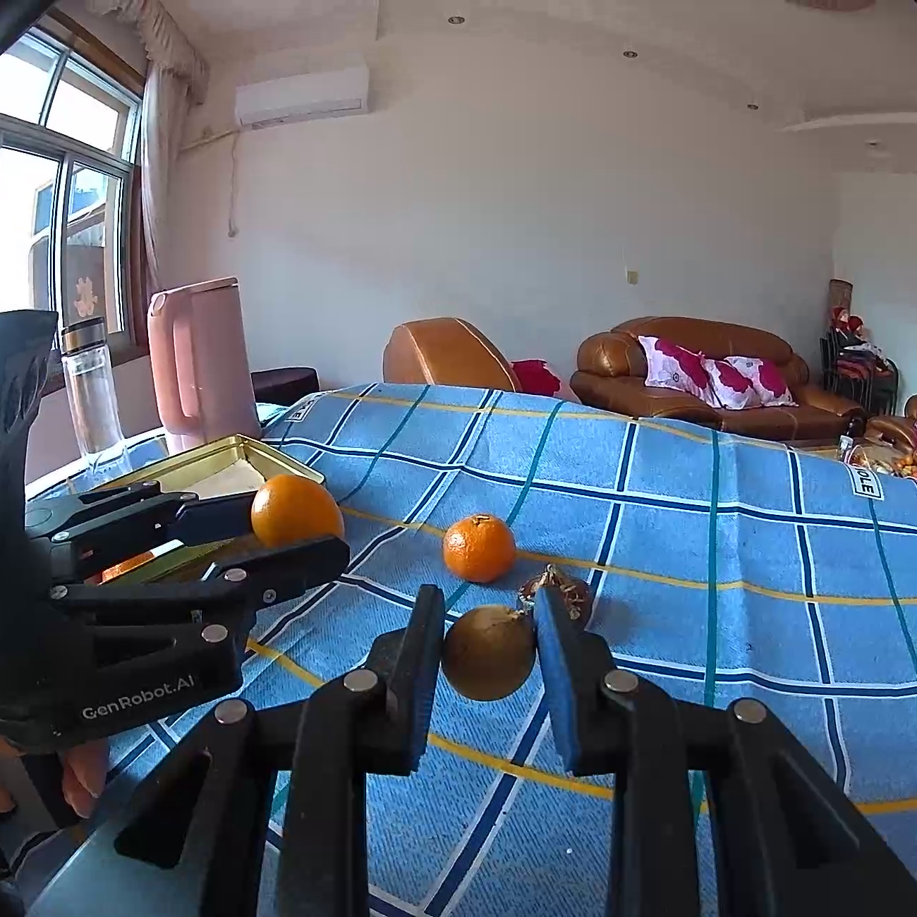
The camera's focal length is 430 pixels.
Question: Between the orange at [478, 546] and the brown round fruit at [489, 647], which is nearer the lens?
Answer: The brown round fruit.

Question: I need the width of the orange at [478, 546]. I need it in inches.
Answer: 1.8 inches.

